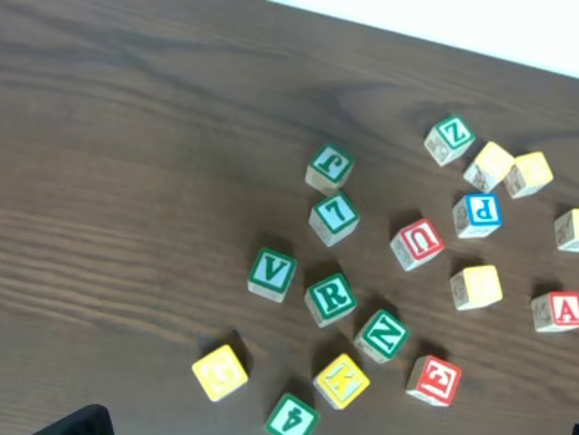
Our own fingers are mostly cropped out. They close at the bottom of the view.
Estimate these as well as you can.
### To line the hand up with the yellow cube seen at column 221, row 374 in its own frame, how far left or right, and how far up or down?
Left 8.5 centimeters and down 14.9 centimeters.

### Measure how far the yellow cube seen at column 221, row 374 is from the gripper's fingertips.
26.5 centimeters.

